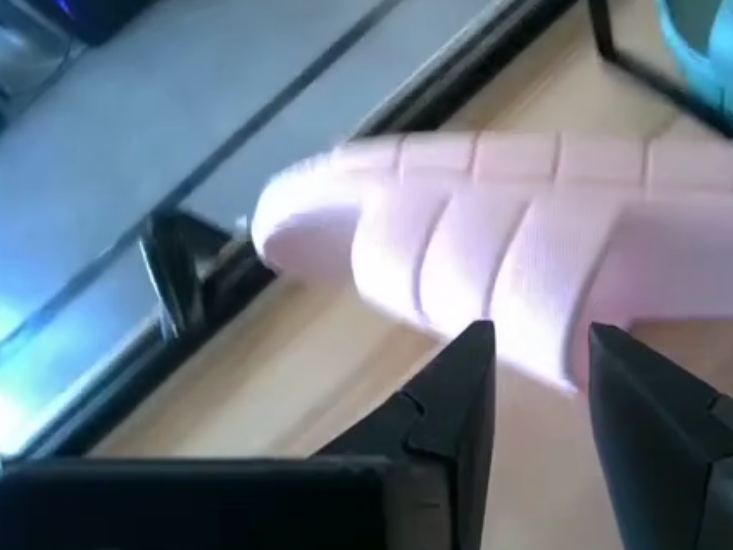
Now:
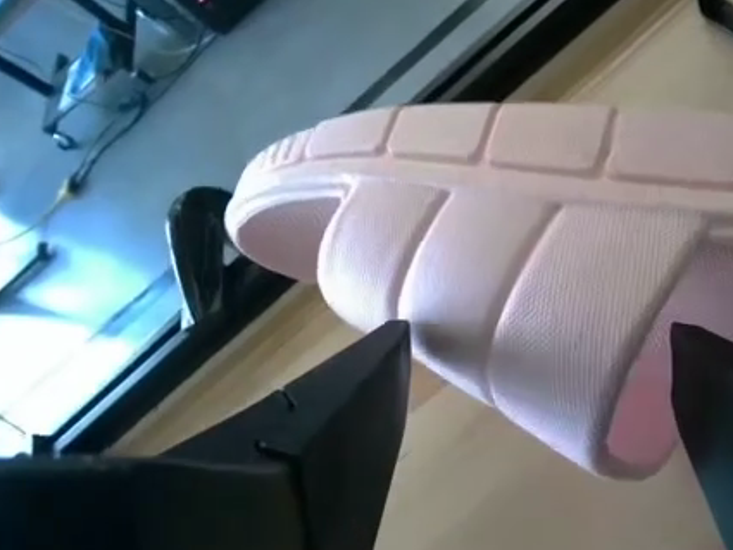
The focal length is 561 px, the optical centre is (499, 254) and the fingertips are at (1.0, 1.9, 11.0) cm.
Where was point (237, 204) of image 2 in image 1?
[267, 212]
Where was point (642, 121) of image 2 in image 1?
[578, 143]
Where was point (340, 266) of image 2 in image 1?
[375, 253]
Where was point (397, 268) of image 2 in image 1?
[418, 252]
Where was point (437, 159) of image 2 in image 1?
[440, 171]
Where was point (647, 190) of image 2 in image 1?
[586, 188]
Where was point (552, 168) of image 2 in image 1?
[522, 174]
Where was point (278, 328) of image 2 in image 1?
[251, 330]
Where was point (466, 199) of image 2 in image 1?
[465, 198]
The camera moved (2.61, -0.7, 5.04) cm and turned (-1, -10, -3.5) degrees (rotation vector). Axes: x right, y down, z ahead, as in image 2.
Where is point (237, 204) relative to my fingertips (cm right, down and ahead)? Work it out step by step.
Match in image 1: (267, 212)
Lens distortion: small
With the camera's turn undone = (267, 212) rotated by (1, 10, 3.5) degrees = (378, 194)
Parallax in x = 378 - 237 = 141 px
Pixels from centre = 378 - 499 = -121 px
Depth = (focal length × move right - pixels from centre × move ahead) / parallax = (561 × 2.61 - (-121) × 5.04) / 141 = (1464.21 - (-609.84)) / 141 = 2074.05 / 141 = 14.7 cm
Right of the camera = (x - centre x) × depth / focal length = (237 - 499) × 14.7 / 561 = -6.9 cm
Down from the camera = (y - centre y) × depth / focal length = (204 - 254) × 14.7 / 561 = -1.3 cm
From the fingertips = (right, down, depth) - fingertips = (-6.9, -1.3, 14.7) - (1.0, 1.9, 11.0) = (-7.9, -3.2, 3.7) cm
If I closed now, would that point be between the fingertips? no
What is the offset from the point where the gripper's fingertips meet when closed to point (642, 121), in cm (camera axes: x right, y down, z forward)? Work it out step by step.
Match in image 1: (578, 143)
Lens distortion: small
With the camera's turn undone = (578, 143) rotated by (1, 10, 3.5) degrees = (689, 136)
Parallax in x = 689 - 642 = 47 px
Pixels from centre = 689 - 499 = 190 px
Depth = (focal length × move right - pixels from centre × move ahead) / parallax = (561 × 2.61 - 190 × 5.04) / 47 = (1464.21 - 957.6) / 47 = 506.61 / 47 = 10.8 cm
Right of the camera = (x - centre x) × depth / focal length = (642 - 499) × 10.8 / 561 = 2.8 cm
Down from the camera = (y - centre y) × depth / focal length = (121 - 254) × 10.8 / 561 = -2.6 cm
From the fingertips = (right, down, depth) - fingertips = (2.8, -2.6, 10.8) - (1.0, 1.9, 11.0) = (1.8, -4.5, -0.2) cm
If I closed now, would that point be between the fingertips? no
